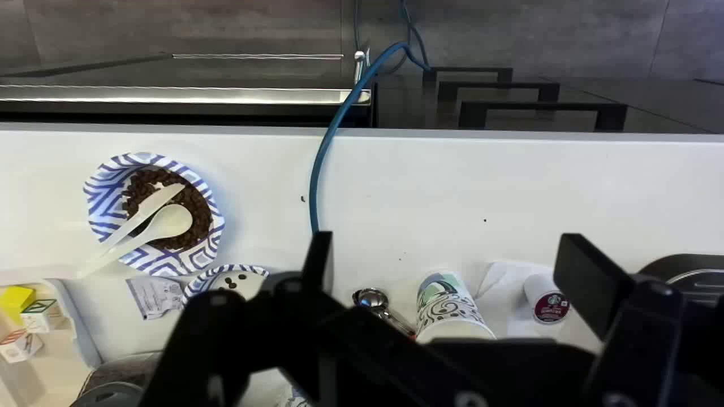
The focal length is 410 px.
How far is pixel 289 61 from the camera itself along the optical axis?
3.998 feet

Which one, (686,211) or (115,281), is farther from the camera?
(115,281)

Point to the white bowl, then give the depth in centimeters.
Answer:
(104,195), 46.0 centimeters

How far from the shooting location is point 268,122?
0.509m

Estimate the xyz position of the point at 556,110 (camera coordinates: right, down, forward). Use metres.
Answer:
(0.260, -0.129, 0.565)

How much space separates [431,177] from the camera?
0.472 m

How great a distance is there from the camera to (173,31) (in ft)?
4.090

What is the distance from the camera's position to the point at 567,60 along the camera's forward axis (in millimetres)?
1220

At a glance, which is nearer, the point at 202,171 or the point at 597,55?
the point at 202,171

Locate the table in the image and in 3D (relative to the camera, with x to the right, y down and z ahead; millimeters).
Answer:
[452, 175], at (99, -33, 470)

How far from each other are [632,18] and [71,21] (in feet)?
5.368

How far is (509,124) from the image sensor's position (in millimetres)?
557

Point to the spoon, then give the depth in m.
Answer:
(169, 221), 0.484 m

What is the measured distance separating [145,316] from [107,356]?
0.102m

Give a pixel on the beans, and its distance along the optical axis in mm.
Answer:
(197,216), 488 mm

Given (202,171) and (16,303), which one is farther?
(16,303)

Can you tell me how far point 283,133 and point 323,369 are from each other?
1.285 ft

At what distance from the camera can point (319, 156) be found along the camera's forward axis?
1.490 ft

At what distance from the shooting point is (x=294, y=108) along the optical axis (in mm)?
497

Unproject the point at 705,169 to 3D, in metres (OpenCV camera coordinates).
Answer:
(0.373, -0.038, 0.456)

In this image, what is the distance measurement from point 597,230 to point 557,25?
92.2 cm
